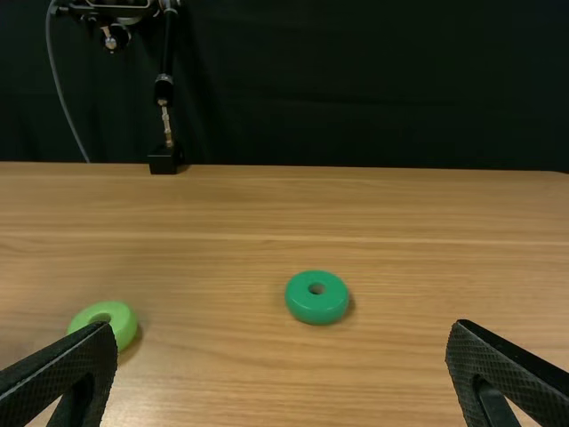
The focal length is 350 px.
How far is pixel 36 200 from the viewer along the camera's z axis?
1.679 feet

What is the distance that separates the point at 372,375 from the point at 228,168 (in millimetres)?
438

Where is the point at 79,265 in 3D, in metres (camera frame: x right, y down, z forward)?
(-0.221, 0.056, 0.379)

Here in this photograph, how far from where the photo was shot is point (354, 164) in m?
0.728

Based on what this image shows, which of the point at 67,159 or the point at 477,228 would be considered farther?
the point at 67,159

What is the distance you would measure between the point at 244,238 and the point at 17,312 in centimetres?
23.6

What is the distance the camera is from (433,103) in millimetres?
655

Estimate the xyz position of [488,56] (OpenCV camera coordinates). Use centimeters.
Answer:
(37.4, -28.3, 60.8)

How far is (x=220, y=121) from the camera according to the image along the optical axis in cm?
71.2

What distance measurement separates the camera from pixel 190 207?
0.490m

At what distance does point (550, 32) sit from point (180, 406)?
0.774 m

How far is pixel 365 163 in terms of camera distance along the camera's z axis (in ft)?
2.378

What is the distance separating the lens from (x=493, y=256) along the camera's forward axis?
0.390 meters

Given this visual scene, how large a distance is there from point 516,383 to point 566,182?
0.665 meters

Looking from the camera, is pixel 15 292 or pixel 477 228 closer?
pixel 15 292

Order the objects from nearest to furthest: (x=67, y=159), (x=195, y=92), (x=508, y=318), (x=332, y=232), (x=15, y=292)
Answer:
(x=508, y=318) < (x=15, y=292) < (x=332, y=232) < (x=195, y=92) < (x=67, y=159)

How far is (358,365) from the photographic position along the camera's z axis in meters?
0.270

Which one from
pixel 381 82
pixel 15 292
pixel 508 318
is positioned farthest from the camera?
pixel 381 82

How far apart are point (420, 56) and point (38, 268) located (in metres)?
0.671

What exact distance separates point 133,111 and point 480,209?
2.119ft

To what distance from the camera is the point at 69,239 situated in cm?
42.3

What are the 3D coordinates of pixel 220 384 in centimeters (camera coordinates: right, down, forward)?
(-4.3, 12.7, 25.6)
